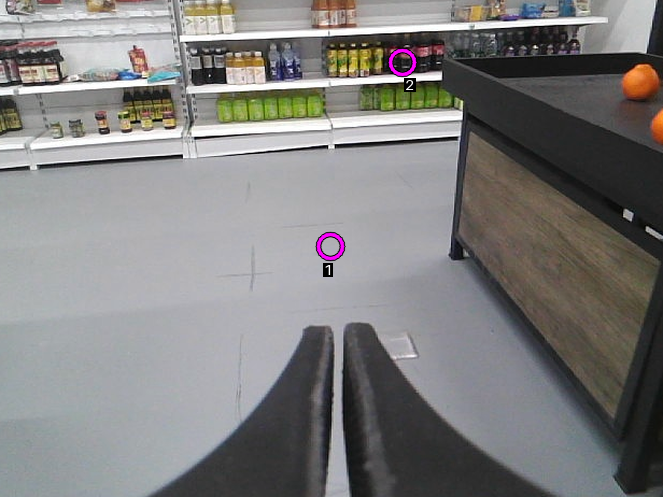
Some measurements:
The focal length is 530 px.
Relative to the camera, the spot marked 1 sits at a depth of 2.3m.
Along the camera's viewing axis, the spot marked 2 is 3.5m out.
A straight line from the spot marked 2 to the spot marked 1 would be 1.8m long.
